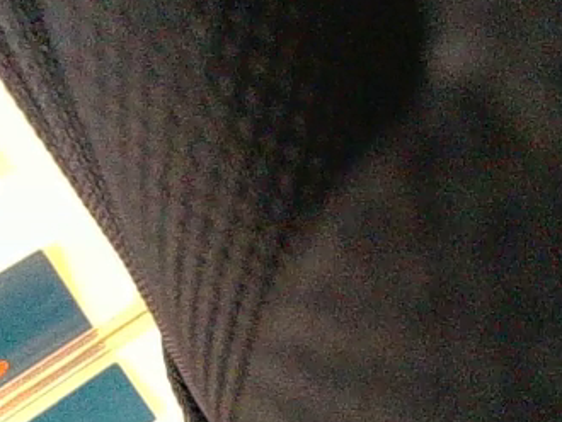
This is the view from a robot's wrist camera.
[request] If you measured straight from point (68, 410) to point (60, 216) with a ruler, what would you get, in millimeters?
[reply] I get 338 millimeters.
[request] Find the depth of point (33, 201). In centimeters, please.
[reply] The camera is 60.1 centimeters from point (33, 201).
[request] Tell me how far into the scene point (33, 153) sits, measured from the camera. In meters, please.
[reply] Somewhere near 0.555 meters.
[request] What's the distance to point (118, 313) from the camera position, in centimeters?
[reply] I'd estimate 90.4 centimeters.
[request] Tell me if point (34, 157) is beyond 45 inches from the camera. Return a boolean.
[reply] False
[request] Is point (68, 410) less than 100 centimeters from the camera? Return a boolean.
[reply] True
